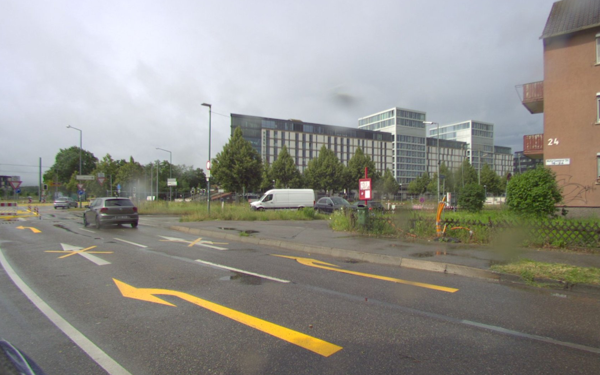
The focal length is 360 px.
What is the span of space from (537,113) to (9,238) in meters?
27.4

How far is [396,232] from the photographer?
39.7ft

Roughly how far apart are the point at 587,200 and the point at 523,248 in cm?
1081

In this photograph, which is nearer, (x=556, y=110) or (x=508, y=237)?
(x=508, y=237)

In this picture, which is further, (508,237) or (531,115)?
(531,115)

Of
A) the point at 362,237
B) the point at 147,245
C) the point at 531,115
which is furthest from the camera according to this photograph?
the point at 531,115

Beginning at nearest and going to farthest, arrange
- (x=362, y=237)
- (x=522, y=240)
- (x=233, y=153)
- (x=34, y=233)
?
(x=522, y=240) < (x=362, y=237) < (x=34, y=233) < (x=233, y=153)

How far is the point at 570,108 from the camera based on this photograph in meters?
17.1

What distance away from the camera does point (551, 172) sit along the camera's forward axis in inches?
602

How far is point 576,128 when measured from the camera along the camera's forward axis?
16.9m

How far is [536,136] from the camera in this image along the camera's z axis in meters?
19.1

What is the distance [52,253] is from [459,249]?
37.6 ft

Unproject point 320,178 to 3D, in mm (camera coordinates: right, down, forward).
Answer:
(4410, -1874, 77211)

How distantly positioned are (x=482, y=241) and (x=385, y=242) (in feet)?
10.5

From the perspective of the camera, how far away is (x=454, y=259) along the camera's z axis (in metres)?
11.0

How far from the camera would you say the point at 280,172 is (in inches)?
2878

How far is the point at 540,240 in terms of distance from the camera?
9.18 metres

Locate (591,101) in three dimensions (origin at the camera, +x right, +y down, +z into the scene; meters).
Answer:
(13.86, -3.97, 16.57)

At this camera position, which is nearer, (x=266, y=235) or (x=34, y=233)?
(x=266, y=235)

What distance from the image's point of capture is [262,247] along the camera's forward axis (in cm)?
1084

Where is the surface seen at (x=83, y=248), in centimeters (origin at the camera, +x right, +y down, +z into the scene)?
(-643, 176, 1076)

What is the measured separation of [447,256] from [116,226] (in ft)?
44.5

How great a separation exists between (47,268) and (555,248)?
1195cm
